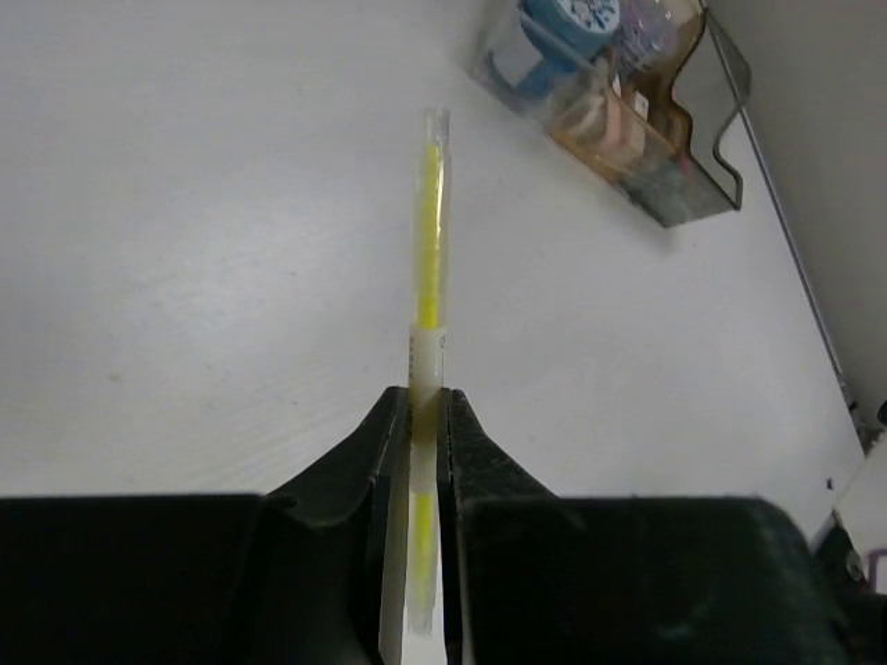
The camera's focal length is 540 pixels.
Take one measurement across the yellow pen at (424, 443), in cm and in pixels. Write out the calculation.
Actual span ≈ 30.7 cm
Edges: (418, 632), (435, 110)
Span in pixels = √((435 − 418)² + (632 − 110)²) = 522 px
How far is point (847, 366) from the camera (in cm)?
65.4
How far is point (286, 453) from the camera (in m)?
0.263
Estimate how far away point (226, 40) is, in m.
0.283
